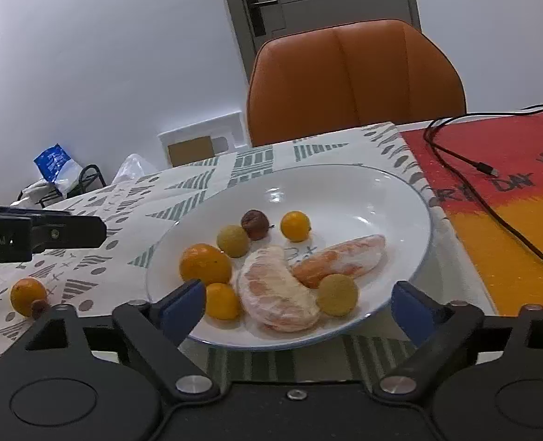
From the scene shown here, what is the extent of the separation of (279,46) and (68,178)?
1556 millimetres

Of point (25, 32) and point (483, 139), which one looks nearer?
point (483, 139)

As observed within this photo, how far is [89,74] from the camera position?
1.58m

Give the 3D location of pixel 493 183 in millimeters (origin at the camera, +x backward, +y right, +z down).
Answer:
(-288, 215, -34)

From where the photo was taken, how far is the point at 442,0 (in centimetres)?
105.6

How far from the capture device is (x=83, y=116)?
170.6 cm

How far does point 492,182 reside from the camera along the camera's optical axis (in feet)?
0.95

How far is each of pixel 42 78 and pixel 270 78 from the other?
1722 mm

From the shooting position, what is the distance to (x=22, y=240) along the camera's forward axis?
0.416 feet

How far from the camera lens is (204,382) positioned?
0.196 ft

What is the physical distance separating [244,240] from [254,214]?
27 mm

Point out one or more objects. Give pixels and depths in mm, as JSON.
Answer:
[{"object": "patterned tablecloth", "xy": [110, 201], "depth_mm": 496}, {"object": "glossy round white plate", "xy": [380, 197], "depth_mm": 262}]

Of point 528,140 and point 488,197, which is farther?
point 528,140

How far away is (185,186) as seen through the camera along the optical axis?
1.482ft

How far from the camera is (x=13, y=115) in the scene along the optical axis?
1706 millimetres

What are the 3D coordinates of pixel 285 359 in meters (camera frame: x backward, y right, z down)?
(-0.193, 0.007, 0.082)

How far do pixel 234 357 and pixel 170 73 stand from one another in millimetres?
1669

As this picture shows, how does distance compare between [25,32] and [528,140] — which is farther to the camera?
[25,32]
